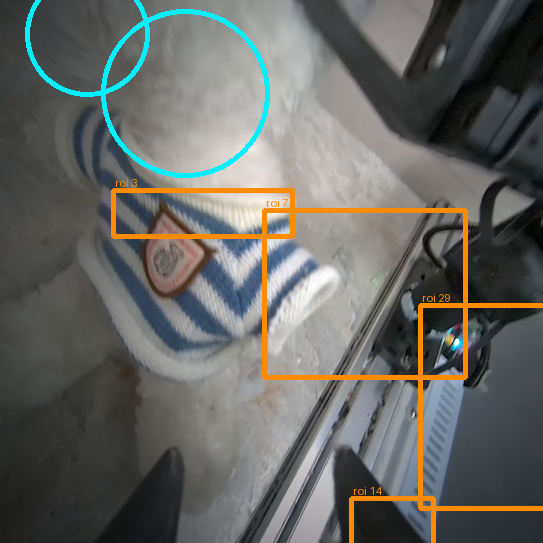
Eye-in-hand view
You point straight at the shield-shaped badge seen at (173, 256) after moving 3.5 centimetres to the left and 4.0 centimetres up.
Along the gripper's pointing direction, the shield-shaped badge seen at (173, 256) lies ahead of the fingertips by 6.5 centimetres.
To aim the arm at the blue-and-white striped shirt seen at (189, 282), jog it 2.8 centimetres to the left and 3.1 centimetres up.
